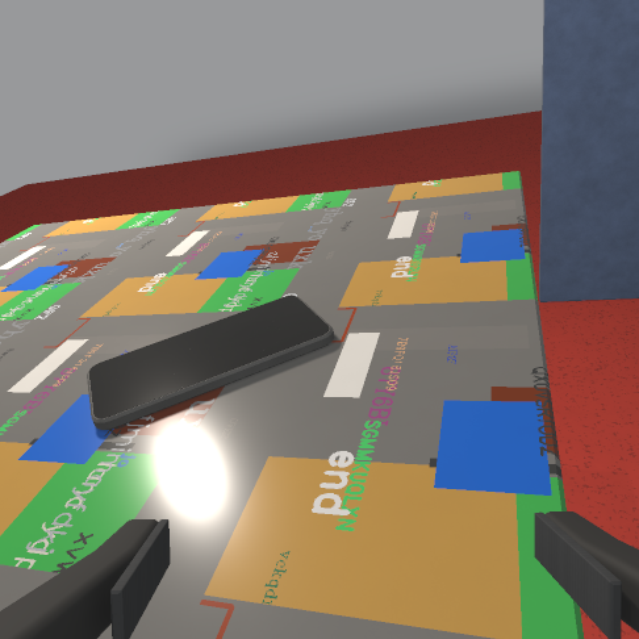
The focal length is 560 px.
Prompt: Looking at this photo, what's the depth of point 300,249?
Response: Approx. 50.1 centimetres.

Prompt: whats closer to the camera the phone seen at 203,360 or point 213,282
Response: The phone seen at 203,360.

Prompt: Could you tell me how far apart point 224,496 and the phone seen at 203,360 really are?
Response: Approx. 11.2 centimetres.

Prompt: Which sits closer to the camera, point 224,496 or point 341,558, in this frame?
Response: Point 341,558.

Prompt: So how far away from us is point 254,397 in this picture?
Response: Approx. 31.0 centimetres.

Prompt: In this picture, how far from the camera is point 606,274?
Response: Approx. 173.2 centimetres.

